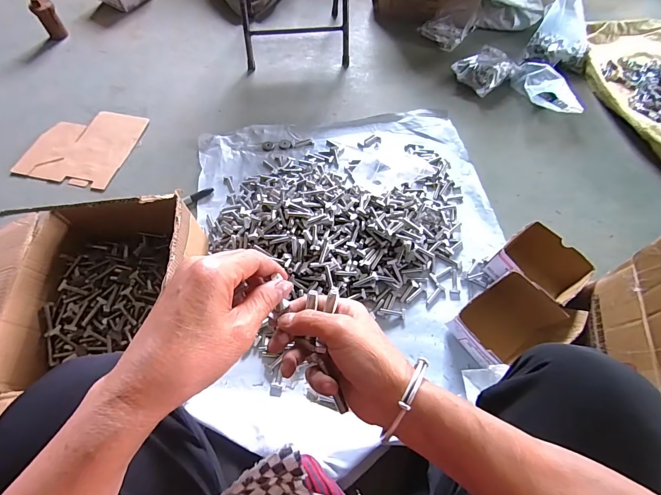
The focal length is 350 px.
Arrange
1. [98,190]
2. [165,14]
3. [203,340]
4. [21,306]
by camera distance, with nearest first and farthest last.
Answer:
[203,340], [21,306], [98,190], [165,14]

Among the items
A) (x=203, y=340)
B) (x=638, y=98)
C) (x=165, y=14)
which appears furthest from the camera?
(x=165, y=14)

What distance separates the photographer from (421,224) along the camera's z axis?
0.781 metres

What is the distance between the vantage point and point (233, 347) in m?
0.211

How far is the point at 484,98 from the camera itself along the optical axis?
1.045m

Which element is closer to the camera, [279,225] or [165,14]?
[279,225]

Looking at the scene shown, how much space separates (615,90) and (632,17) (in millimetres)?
409

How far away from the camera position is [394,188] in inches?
32.67

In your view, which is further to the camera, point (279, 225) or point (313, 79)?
point (313, 79)

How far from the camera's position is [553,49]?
1.028 meters

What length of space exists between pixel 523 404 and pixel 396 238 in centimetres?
46.9

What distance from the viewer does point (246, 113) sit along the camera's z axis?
3.335 ft

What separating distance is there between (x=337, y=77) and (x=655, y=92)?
37.54 inches

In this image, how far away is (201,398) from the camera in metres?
0.629

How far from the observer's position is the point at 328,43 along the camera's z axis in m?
1.177

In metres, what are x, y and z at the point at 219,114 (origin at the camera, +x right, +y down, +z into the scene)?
(-0.323, -0.388, 1.011)

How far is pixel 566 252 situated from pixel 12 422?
0.854 meters

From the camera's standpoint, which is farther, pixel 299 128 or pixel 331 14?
pixel 331 14

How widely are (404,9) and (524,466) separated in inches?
53.33

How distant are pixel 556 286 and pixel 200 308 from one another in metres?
0.772

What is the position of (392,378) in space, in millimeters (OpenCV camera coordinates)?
(42, 88, 239)

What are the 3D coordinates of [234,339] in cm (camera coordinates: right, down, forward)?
(-5.8, 5.5, 21.2)

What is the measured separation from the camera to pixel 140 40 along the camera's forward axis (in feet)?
3.889
